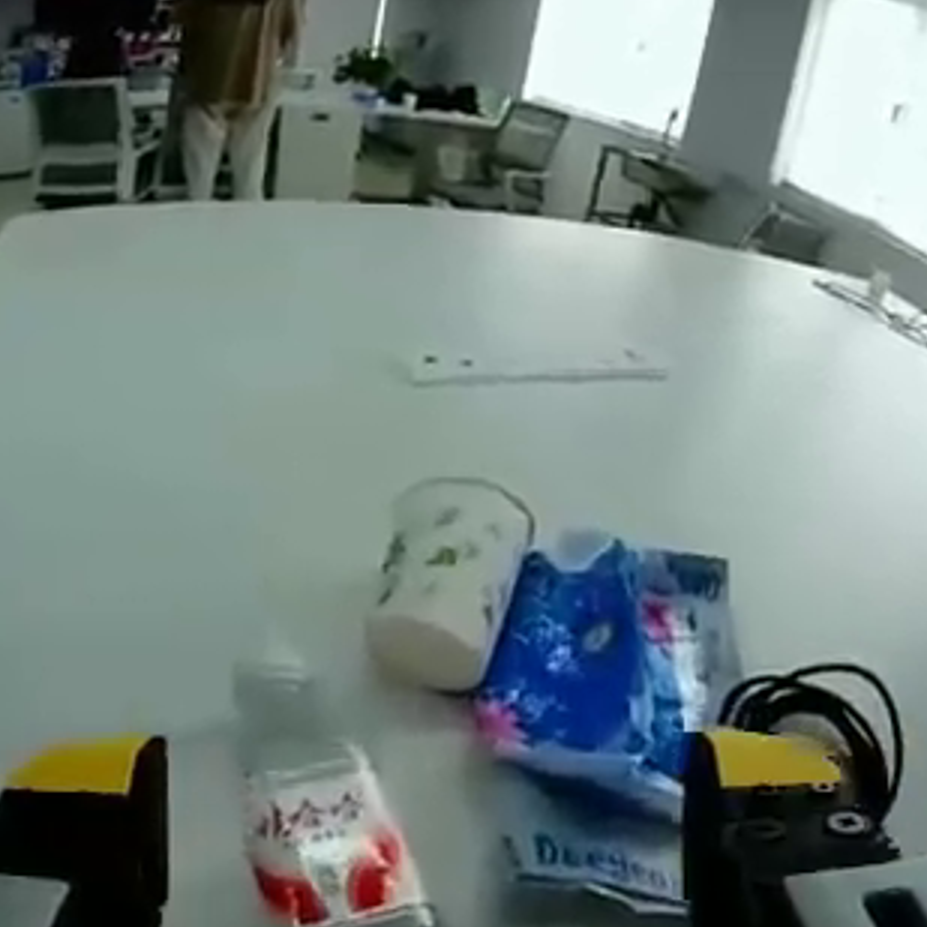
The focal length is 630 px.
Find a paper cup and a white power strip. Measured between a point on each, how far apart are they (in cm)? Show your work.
Paper cup: at (445, 583), depth ≈ 25.0 cm
White power strip: at (538, 367), depth ≈ 56.2 cm
Gap across the image ≈ 16.3 cm
Depth gap = 56.2 - 25.0 = 31.2 cm
Distance = sqrt(gap across the image^2 + depth gap^2) = sqrt(16.3^2 + 31.2^2) = 35.2 cm
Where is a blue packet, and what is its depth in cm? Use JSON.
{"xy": [613, 667], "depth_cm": 25.4}
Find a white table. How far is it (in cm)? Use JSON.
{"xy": [169, 409], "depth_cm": 41.8}
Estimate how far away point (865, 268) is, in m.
2.090
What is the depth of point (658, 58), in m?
2.976
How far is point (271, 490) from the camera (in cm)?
36.6
